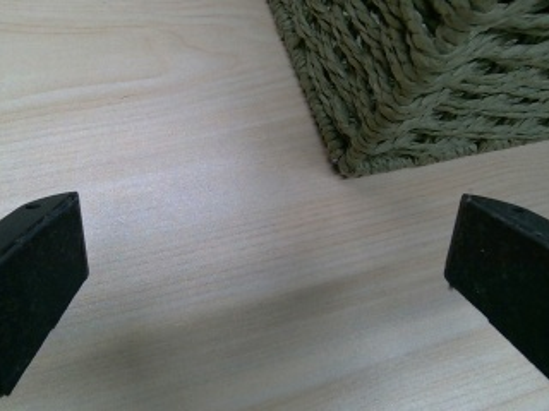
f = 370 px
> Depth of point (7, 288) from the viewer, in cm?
5.9 cm
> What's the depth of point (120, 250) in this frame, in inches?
4.8 in
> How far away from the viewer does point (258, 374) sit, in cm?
11.5 cm
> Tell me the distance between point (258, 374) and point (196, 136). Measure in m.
0.089 m
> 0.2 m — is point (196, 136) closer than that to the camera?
Yep
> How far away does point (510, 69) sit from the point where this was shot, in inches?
4.5 in
